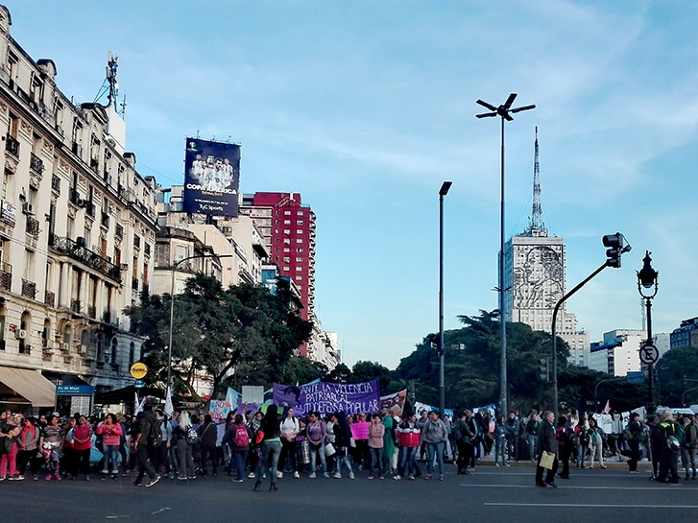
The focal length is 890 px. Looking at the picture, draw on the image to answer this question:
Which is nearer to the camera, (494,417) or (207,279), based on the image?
(494,417)

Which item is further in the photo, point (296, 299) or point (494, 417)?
point (296, 299)

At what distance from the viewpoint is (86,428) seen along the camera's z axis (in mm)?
20960

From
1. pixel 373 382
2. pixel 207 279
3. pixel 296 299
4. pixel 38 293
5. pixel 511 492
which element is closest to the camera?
pixel 511 492

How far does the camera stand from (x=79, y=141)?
45927mm

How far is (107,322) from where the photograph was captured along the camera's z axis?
163ft

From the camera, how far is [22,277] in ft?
128

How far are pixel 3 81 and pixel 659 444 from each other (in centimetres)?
2795

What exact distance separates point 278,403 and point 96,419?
673 centimetres

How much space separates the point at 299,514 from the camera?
13067mm

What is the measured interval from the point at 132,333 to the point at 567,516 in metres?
44.0

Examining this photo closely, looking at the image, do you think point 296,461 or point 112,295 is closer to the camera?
point 296,461

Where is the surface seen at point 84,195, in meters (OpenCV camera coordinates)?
(-13.77, -3.44, 46.61)

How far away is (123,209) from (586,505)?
42980mm

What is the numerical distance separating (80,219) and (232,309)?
956 centimetres

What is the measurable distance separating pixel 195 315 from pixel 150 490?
103 feet

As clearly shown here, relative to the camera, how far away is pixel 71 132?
147 feet

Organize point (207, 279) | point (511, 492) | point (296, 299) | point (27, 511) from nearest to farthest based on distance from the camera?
point (27, 511) → point (511, 492) → point (207, 279) → point (296, 299)

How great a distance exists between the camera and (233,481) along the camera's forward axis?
20254 mm

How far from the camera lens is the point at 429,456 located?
69.0 ft

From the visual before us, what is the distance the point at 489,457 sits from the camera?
1165 inches

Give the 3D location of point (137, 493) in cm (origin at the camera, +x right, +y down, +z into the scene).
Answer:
(-392, 431, 1661)

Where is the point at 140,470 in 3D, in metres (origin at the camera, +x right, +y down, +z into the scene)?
(-4.23, 4.25, 18.18)
